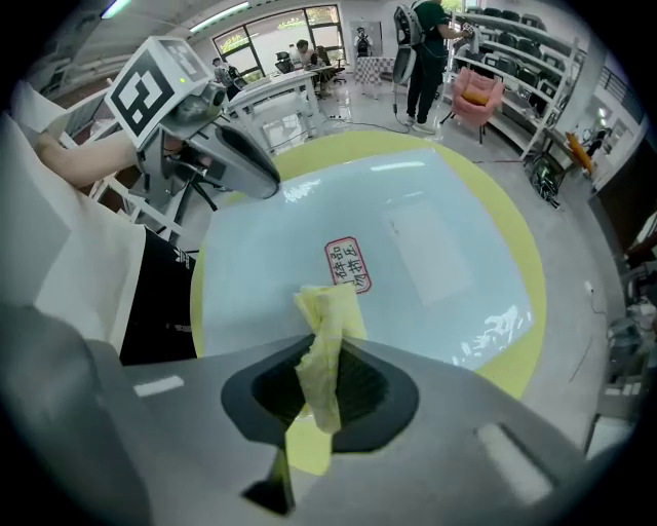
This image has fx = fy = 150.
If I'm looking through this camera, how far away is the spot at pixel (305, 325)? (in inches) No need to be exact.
Estimated at 5 in.
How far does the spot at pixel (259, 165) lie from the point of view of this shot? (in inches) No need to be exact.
6 in or so.
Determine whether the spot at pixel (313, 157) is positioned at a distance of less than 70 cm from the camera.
yes
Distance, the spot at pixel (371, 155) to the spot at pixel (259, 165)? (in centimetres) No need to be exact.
21 cm
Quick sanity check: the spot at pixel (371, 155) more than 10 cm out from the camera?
yes
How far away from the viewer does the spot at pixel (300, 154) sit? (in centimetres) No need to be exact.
I'd say 29 cm.
